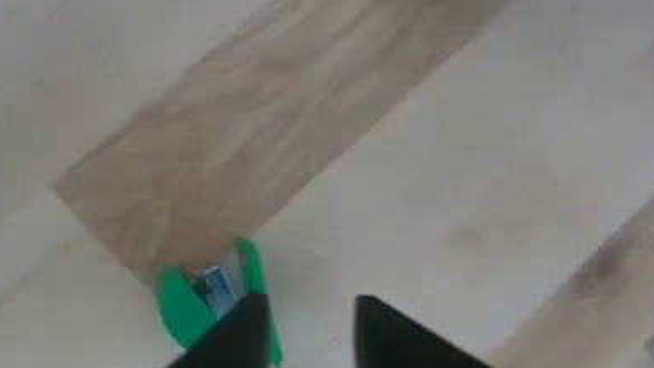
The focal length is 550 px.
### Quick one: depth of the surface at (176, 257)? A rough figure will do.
The depth is 0.15 meters.

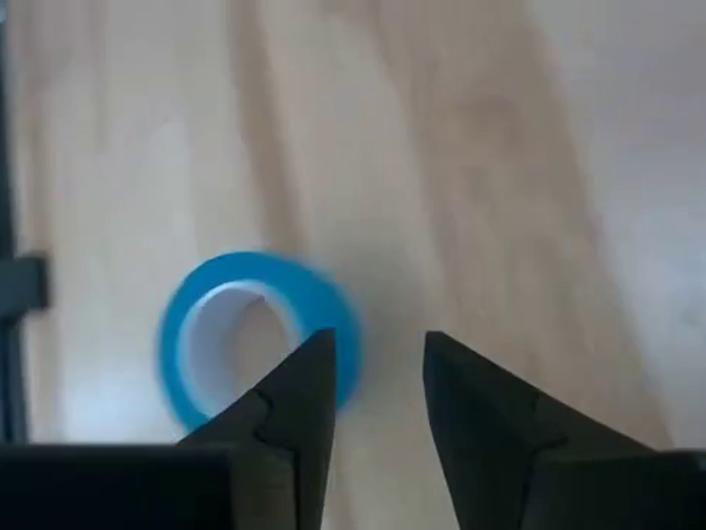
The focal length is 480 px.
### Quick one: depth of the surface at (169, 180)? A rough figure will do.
The depth is 0.18 meters.

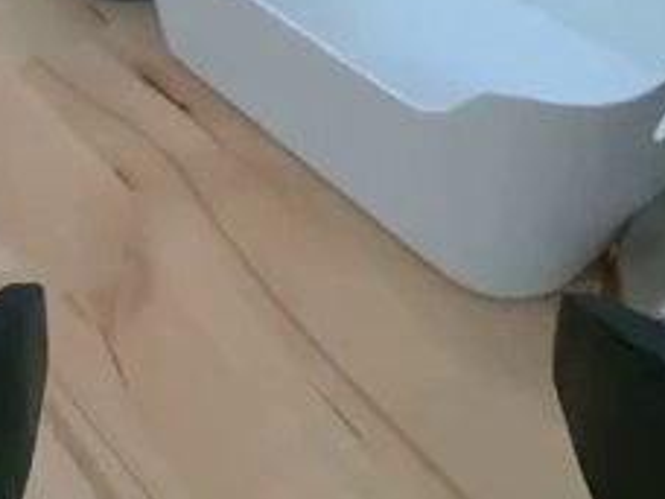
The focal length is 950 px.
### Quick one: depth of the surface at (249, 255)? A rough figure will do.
The depth is 0.29 meters.

